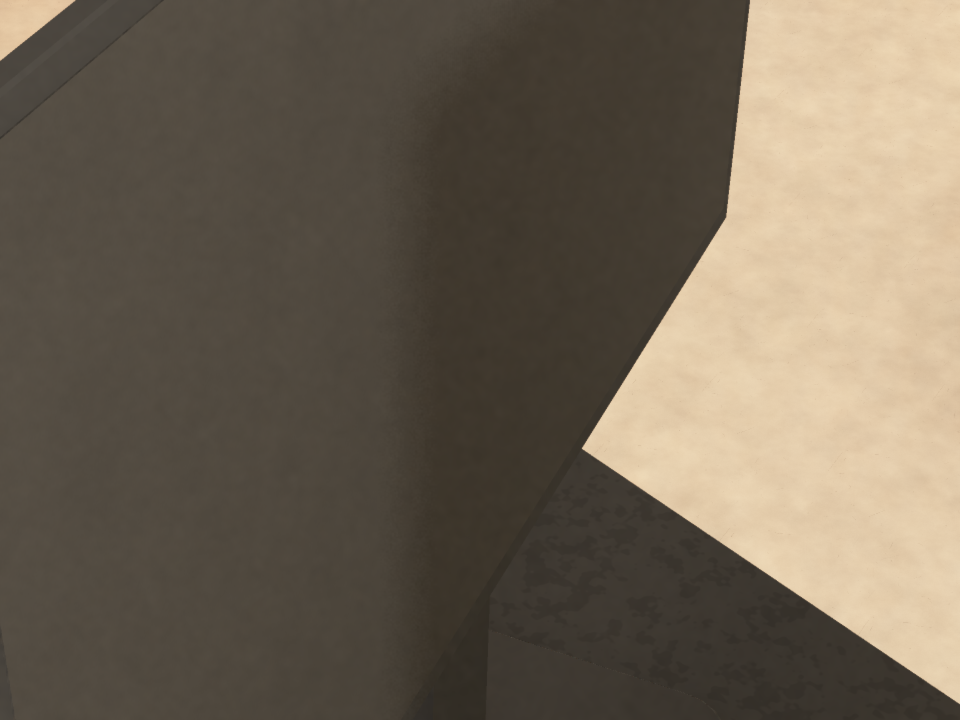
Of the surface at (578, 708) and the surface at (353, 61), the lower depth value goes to the surface at (353, 61).
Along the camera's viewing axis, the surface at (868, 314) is 243 cm out.
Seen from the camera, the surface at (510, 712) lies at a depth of 96 cm.
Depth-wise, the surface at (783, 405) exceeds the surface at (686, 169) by 135 cm.
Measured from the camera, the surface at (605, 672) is 98 cm away.
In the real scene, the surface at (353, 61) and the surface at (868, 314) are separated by 192 cm, point to point.
